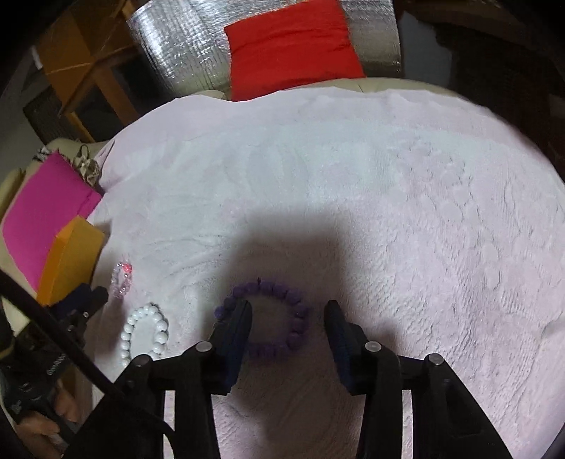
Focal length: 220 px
Depth-wise, of the spot at (160, 147) and the spot at (171, 93), the nearer is the spot at (160, 147).
Compared with the spot at (360, 360), the spot at (110, 194) is farther from the lens by 14 inches.
From the spot at (146, 118) to the spot at (160, 147) it is 8 inches.
The Euclidean distance from the spot at (360, 360) to the spot at (110, 194) measures 25 inches.
